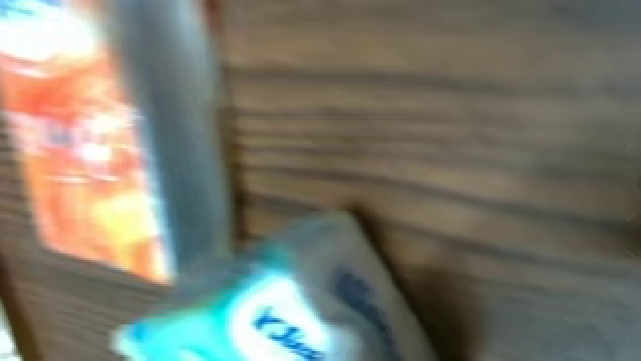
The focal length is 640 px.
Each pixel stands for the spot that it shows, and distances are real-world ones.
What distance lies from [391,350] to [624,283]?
1.83 inches

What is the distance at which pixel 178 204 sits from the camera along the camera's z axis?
144 mm

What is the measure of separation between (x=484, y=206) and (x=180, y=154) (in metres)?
0.07

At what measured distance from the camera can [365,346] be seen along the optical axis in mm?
120

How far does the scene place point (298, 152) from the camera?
5.70 inches

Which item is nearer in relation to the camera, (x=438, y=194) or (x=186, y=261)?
(x=438, y=194)

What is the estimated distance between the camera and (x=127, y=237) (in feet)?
0.48

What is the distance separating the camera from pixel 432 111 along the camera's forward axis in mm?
123

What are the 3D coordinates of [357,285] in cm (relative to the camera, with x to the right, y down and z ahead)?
(0.8, 2.1, 12.8)

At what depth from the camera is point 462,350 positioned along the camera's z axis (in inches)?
5.32

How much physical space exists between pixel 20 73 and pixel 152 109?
34mm

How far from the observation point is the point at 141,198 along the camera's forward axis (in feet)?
0.46

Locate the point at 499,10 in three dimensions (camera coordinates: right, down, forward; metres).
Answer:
(0.031, -0.029, 0.110)

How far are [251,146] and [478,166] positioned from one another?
2.21 inches

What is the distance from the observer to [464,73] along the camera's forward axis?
0.12m

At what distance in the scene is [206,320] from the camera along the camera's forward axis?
126 mm

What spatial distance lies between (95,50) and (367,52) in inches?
2.07

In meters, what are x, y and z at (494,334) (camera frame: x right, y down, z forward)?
(0.036, 0.032, 0.129)

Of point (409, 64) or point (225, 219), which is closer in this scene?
point (409, 64)

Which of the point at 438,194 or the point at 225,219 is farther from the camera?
the point at 225,219

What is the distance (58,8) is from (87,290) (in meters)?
0.11
